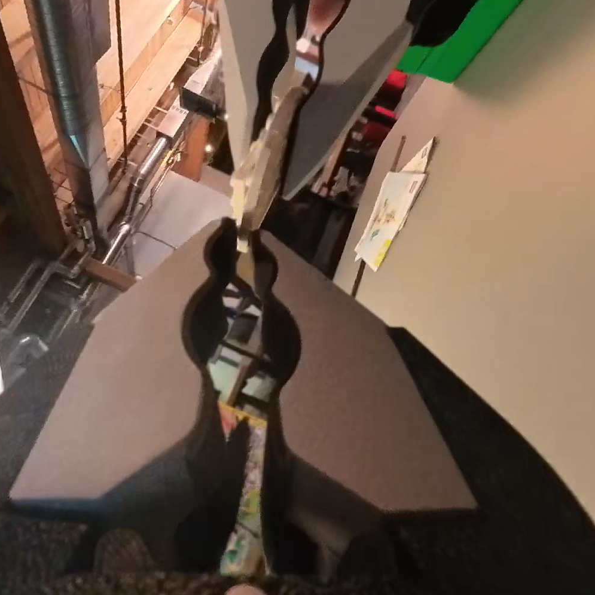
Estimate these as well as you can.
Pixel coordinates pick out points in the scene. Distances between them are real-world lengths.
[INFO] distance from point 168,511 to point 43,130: 4965 mm.
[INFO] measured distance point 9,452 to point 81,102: 4131 mm.
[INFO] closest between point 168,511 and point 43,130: Point 168,511.
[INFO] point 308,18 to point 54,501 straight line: 217 mm.
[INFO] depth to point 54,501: 61 mm.
